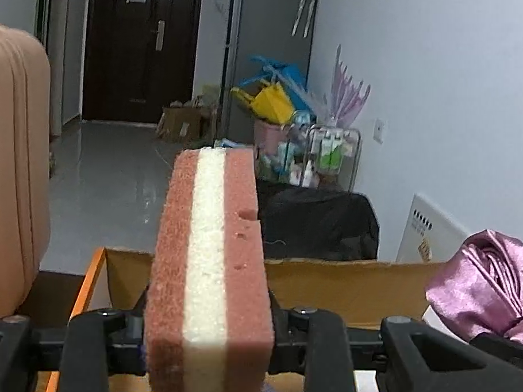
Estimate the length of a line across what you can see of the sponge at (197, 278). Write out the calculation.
Real size ≈ 3.0 cm
Opposite edges: (150, 278), (265, 278)
Size in the image = 265 - 150 = 115 px
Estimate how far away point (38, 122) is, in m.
0.329
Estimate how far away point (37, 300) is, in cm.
36.4
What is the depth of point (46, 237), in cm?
38.0
